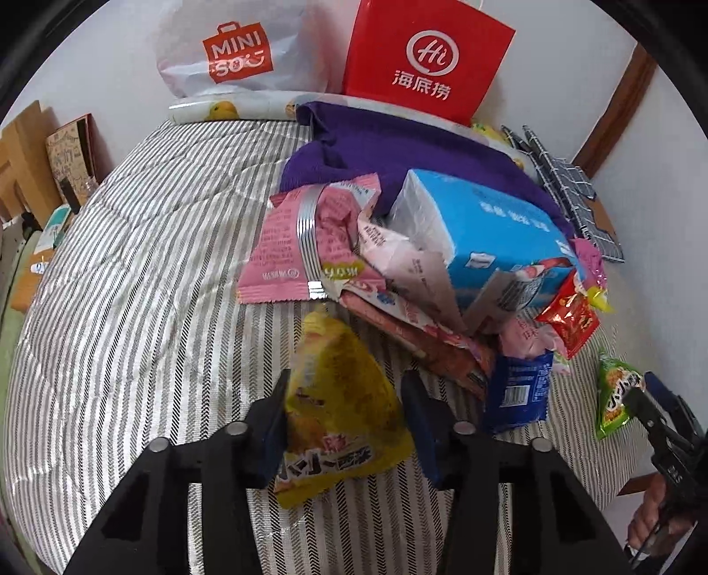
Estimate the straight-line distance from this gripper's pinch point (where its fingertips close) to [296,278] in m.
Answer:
0.057

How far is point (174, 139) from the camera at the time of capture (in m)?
0.243

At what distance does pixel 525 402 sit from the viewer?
126 millimetres

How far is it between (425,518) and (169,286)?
196 mm

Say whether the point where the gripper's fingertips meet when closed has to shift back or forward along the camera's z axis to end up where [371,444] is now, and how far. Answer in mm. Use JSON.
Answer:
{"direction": "back", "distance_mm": 35}

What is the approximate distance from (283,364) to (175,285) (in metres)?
0.087

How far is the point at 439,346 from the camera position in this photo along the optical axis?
0.126m

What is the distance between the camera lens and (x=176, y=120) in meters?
0.254

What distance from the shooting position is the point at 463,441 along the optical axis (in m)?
0.068

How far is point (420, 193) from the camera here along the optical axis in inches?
6.26

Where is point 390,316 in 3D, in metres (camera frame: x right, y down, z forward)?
(0.018, 0.004, 0.118)

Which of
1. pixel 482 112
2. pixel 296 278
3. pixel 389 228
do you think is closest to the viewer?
pixel 296 278

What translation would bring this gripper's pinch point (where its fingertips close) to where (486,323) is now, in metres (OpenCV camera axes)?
(0.079, -0.025, 0.013)

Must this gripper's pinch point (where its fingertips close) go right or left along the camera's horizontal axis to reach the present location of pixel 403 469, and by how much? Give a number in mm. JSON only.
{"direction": "right", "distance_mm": 27}

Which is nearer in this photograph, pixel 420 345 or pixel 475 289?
pixel 420 345

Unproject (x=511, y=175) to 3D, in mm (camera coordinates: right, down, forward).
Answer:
(258, -210, 339)

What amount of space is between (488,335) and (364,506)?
0.121 m

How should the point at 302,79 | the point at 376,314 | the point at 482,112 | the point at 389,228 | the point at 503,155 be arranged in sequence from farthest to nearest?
the point at 482,112, the point at 503,155, the point at 302,79, the point at 389,228, the point at 376,314

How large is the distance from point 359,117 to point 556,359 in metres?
0.350

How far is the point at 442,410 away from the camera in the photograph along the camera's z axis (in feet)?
0.280

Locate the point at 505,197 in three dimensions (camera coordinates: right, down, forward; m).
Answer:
(0.126, -0.089, 0.180)

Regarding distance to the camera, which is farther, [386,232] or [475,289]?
[475,289]

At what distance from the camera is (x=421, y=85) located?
310mm

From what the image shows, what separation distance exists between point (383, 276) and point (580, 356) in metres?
0.218

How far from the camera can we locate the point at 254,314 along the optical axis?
0.477 ft

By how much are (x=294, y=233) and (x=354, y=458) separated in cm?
10.5

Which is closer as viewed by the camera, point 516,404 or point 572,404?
point 516,404
